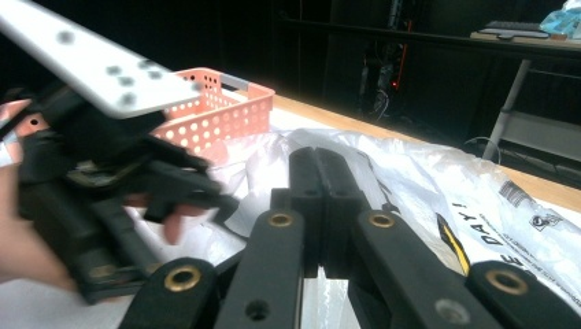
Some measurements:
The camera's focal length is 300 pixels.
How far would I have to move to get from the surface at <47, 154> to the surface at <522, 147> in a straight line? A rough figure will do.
about 1751 mm
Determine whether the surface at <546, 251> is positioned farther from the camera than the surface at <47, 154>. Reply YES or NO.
YES
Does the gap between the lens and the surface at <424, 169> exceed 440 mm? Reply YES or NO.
NO
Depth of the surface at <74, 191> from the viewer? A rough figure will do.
about 141 mm
